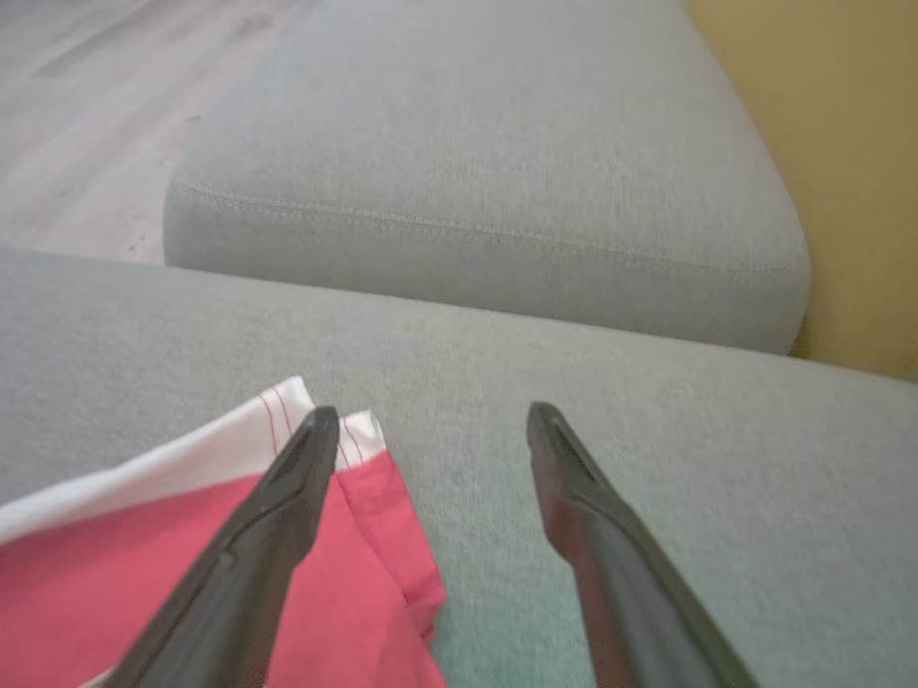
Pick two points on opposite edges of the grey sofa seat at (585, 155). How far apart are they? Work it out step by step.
Physical size ≈ 49.5 cm
Edges: (223, 104), (782, 184)
Size in pixels = √((782 - 223)² + (184 - 104)²) = 565 px
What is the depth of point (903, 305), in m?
0.343
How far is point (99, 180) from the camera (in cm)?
96.7
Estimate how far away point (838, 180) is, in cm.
40.7
